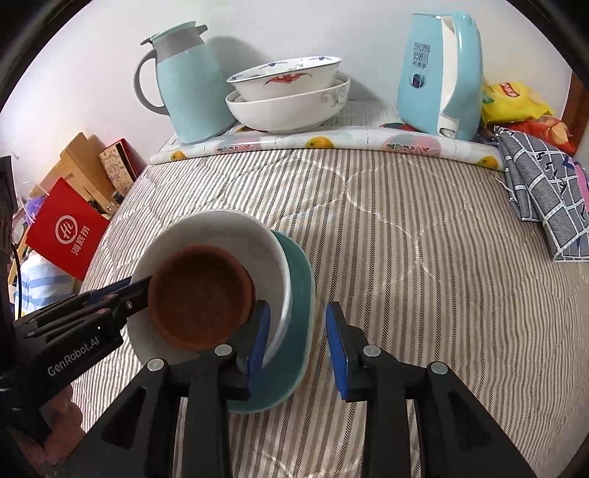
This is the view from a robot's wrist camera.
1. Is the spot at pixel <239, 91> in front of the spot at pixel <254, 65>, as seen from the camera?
yes
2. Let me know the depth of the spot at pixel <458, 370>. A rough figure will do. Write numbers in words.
thirteen centimetres
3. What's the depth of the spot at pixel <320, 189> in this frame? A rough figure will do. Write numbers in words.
twenty-five centimetres
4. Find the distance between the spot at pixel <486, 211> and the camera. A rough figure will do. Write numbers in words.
twenty centimetres
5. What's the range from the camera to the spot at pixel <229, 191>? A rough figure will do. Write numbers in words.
twenty-seven centimetres
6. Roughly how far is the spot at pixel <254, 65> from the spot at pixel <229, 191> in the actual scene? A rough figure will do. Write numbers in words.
thirty centimetres
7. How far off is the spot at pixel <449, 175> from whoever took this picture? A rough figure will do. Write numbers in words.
twenty-three centimetres
